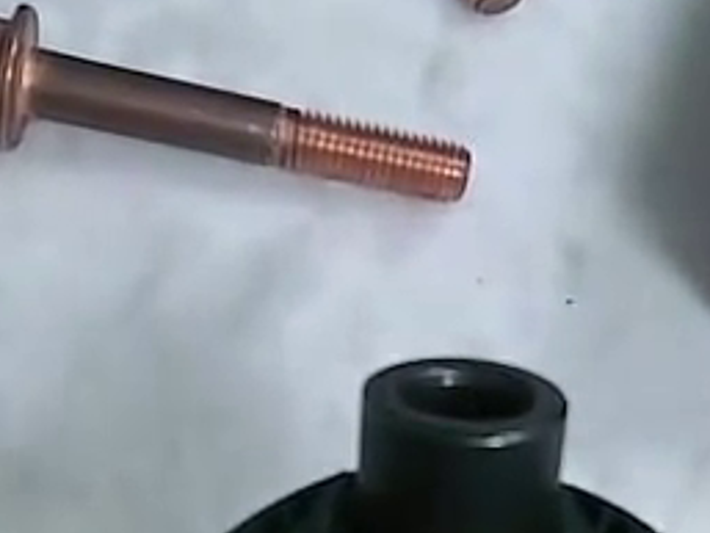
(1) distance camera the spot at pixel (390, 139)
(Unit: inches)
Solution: 7.2 inches.
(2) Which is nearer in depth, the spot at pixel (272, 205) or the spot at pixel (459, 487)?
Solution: The spot at pixel (459, 487).
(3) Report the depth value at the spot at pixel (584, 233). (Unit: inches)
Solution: 7.4 inches.
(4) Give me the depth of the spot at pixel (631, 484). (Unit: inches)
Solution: 6.8 inches.
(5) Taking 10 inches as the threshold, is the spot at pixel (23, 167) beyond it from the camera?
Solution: No.
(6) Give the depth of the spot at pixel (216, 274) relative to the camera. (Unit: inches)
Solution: 7.1 inches.
